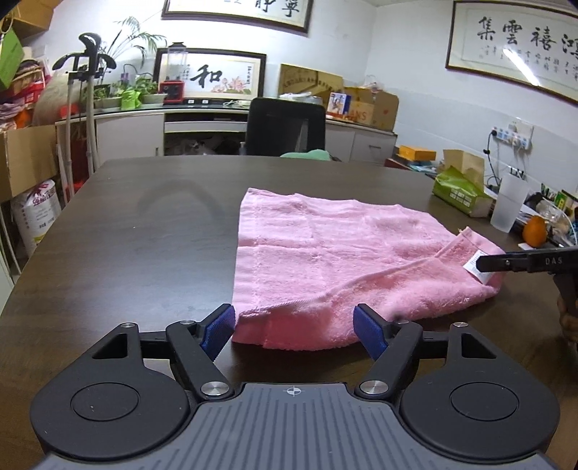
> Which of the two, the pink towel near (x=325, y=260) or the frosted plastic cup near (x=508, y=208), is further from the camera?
the frosted plastic cup
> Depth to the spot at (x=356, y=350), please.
18 cm
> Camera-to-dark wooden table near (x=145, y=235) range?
27 cm
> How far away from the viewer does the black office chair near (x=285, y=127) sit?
141 cm
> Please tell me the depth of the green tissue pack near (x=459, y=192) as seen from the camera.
56 cm
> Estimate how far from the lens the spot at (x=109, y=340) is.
8 cm
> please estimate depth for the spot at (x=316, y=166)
64 cm
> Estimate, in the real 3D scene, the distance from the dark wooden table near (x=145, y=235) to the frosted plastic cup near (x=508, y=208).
71 cm
